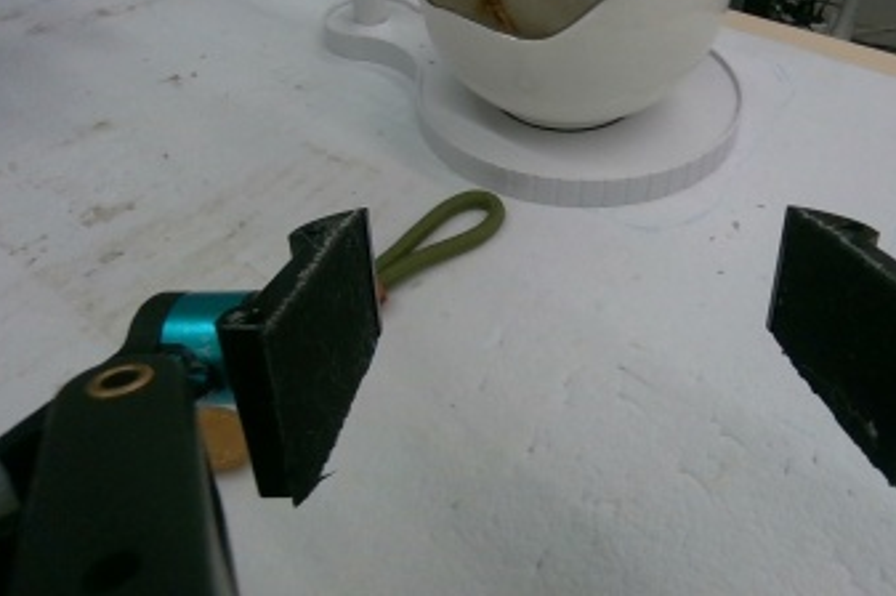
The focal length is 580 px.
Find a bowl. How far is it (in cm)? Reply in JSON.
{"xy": [572, 75], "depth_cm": 22.4}
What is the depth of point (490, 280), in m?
0.224
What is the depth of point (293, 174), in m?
0.268
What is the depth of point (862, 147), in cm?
28.4
